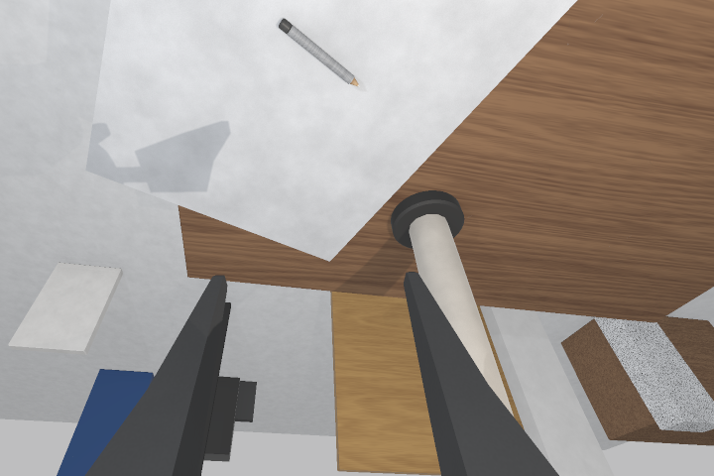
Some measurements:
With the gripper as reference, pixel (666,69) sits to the right.
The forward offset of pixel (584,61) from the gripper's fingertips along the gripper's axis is 26.2 cm.
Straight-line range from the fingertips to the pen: 25.5 cm.
